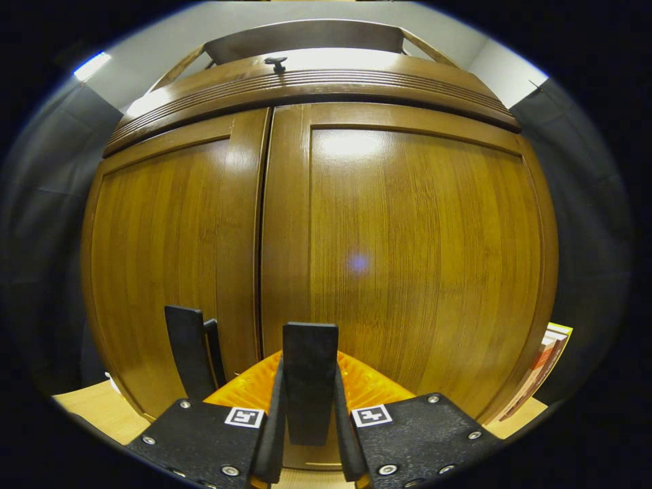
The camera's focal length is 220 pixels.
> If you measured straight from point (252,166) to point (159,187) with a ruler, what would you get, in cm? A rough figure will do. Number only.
11
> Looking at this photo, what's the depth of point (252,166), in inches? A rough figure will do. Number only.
6
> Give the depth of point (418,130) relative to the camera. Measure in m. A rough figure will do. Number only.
0.15
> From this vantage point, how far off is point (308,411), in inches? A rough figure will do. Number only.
4
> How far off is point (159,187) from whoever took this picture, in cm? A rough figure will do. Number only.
17
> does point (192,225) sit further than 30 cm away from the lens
No.
